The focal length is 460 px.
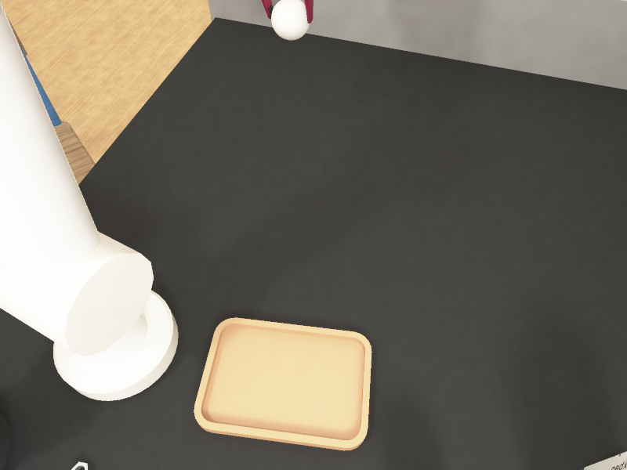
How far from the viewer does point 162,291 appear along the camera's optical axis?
1.994 feet

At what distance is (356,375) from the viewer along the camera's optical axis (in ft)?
1.78

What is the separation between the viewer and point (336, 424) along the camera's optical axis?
1.669 ft

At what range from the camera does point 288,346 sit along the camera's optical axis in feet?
1.84

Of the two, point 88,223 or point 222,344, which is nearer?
point 88,223

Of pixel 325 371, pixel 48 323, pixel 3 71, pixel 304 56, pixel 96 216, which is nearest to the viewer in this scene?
pixel 3 71

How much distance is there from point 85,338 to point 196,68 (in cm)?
65.1

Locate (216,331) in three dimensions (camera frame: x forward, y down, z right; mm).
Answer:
(561, 118, -118)

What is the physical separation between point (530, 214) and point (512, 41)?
0.38 metres

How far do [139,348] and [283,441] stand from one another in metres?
0.19

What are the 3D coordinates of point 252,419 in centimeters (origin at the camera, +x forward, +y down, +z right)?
(51.1, 20.5, -6.7)

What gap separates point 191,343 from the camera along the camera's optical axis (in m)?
0.57

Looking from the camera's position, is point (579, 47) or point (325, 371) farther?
point (579, 47)

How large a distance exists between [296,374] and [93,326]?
0.24 metres

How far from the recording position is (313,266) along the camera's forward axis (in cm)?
63.4

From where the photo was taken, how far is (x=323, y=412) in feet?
1.69

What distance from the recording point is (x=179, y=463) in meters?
0.49
